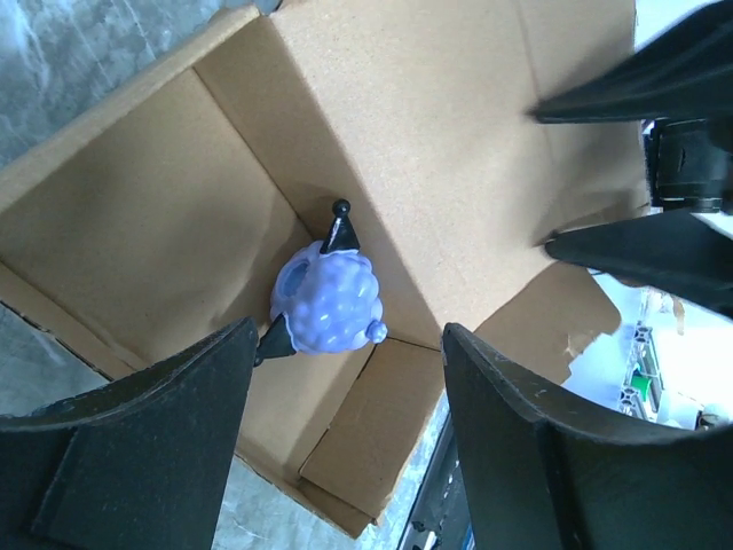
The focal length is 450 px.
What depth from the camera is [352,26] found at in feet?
0.47

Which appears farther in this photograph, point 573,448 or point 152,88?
point 152,88

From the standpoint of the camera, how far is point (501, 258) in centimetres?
22.1

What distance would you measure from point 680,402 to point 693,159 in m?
0.82

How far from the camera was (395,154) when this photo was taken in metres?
0.17

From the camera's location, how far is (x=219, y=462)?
0.12 m

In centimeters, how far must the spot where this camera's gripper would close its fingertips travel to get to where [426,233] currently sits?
6.5

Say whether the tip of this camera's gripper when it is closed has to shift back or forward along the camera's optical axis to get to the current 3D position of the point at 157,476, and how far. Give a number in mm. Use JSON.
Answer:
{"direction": "back", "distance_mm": 67}

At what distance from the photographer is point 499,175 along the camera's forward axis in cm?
19.9

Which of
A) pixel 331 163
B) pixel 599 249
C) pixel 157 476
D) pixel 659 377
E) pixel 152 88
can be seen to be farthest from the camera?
pixel 659 377

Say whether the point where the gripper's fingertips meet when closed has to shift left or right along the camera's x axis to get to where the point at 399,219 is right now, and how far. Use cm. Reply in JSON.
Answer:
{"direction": "right", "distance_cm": 2.0}

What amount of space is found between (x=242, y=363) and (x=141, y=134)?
0.09 m

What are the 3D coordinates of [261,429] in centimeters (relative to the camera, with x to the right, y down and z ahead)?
(-4.8, 7.0, 20.8)

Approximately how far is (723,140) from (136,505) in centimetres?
25.3

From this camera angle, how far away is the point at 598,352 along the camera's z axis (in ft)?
2.08

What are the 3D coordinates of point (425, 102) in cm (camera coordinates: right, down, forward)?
(2.3, -6.6, 16.8)

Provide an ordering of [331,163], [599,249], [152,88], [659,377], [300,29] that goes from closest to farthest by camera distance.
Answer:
[152,88] → [300,29] → [331,163] → [599,249] → [659,377]

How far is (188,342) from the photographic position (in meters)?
0.18

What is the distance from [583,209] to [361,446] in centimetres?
16.7

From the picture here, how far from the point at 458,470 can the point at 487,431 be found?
0.946 feet

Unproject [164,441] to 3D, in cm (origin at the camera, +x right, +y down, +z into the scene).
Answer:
(-3.8, 3.1, 8.5)

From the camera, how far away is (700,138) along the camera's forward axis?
38.6cm

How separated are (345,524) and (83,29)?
0.677ft

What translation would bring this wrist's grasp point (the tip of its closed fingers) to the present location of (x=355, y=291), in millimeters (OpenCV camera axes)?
(2, -12, 33)

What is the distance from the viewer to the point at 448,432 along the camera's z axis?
1.111 ft

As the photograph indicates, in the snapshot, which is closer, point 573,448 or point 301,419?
point 573,448

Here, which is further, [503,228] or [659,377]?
[659,377]
